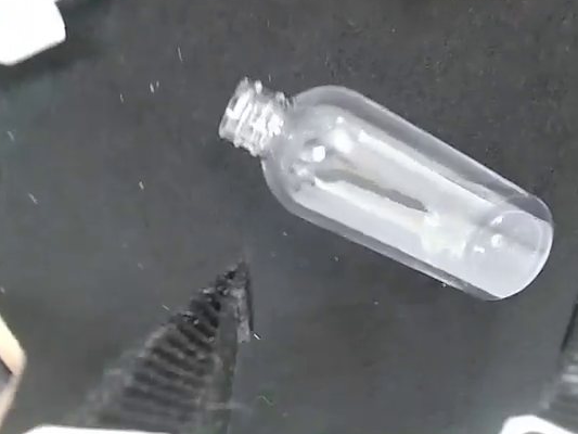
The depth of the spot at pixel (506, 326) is 22.0 centimeters.
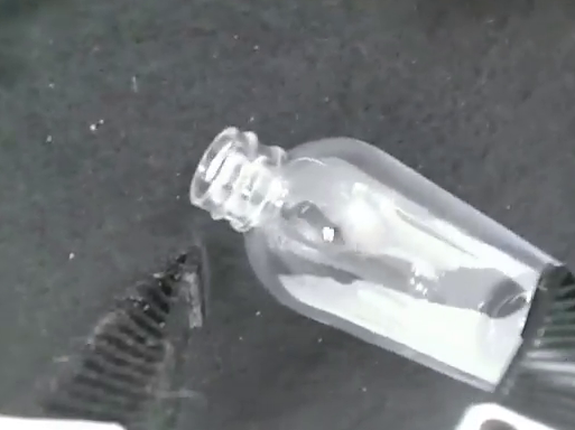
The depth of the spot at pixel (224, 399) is 15.9 centimeters.
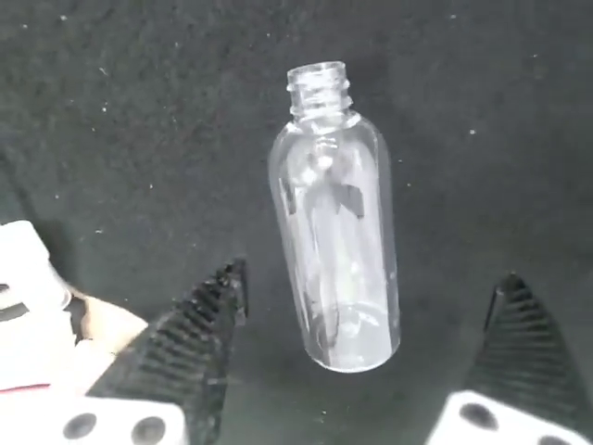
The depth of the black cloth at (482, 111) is 15.0 centimeters.
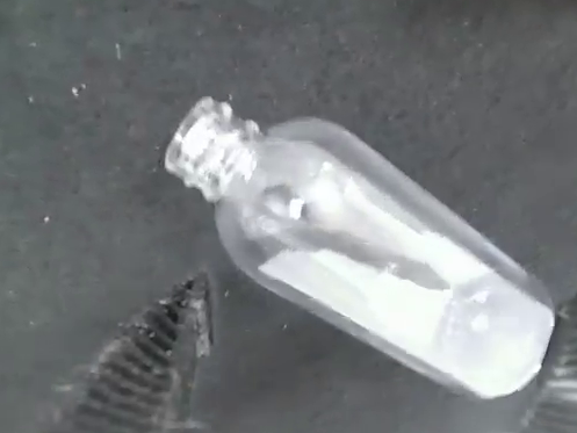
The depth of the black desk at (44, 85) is 12.3 centimeters.
